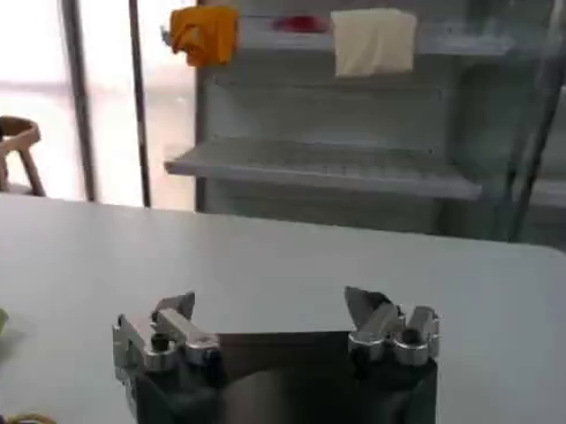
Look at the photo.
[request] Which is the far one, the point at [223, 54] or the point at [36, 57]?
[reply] point at [36, 57]
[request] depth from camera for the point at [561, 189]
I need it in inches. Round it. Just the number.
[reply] 42
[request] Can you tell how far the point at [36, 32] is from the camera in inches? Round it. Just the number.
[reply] 69
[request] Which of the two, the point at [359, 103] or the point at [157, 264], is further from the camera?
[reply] point at [359, 103]
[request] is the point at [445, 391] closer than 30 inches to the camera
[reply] yes
